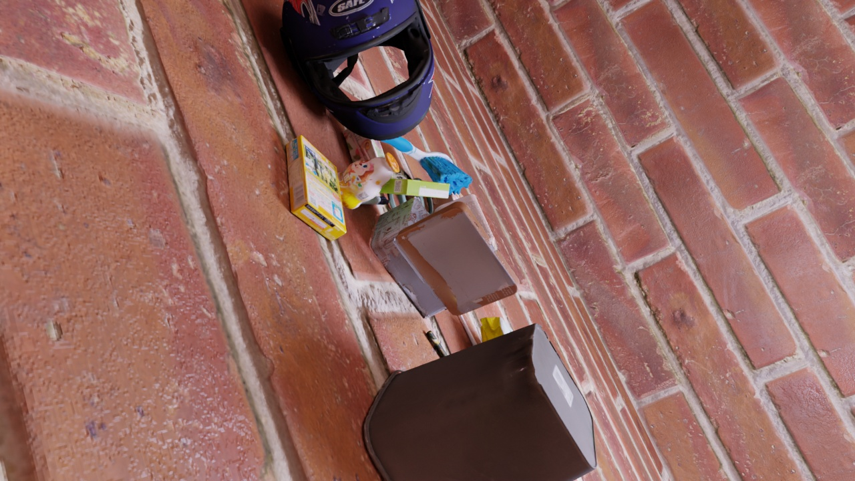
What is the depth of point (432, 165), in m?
1.17
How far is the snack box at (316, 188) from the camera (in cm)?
87.9
